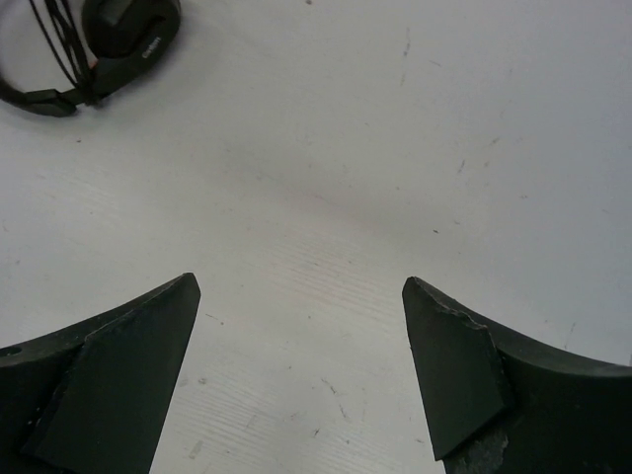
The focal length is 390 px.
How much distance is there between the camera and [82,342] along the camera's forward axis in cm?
8.2

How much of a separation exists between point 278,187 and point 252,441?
8.34 inches

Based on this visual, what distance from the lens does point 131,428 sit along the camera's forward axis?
98mm

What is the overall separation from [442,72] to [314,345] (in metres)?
0.287

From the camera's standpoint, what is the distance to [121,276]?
0.326m

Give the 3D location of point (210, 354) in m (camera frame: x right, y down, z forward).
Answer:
(-0.086, 0.091, 0.315)

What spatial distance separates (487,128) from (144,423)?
369 mm

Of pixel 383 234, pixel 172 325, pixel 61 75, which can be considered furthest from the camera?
pixel 61 75

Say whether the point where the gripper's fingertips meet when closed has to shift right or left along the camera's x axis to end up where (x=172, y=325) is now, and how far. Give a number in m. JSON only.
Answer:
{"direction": "left", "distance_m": 0.040}

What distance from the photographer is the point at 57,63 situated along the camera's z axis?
0.366m

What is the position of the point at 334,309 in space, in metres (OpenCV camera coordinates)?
(0.015, 0.056, 0.325)

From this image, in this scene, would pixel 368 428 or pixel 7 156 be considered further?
pixel 7 156

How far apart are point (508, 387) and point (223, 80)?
0.369 meters

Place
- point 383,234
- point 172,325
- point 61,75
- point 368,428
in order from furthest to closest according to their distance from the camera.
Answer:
point 61,75, point 383,234, point 368,428, point 172,325

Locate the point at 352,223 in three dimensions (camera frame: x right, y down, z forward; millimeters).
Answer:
(31, -17, 341)

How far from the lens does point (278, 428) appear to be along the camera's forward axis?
0.304 meters

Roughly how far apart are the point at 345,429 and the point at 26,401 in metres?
0.282

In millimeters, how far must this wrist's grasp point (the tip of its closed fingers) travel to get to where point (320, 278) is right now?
182

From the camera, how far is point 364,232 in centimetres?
34.0

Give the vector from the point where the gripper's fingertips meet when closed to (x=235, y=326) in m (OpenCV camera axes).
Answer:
(-0.061, 0.053, 0.171)

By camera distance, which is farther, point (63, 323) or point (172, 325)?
point (63, 323)

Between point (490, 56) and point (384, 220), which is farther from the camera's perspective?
point (490, 56)

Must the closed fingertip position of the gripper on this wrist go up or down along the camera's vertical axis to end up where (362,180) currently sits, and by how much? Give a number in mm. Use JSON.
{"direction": "up", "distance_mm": 73}

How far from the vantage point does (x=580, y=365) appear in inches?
2.66

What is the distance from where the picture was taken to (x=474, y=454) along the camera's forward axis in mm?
86

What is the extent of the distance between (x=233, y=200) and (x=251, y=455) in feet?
0.686

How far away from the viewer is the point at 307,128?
0.359 meters
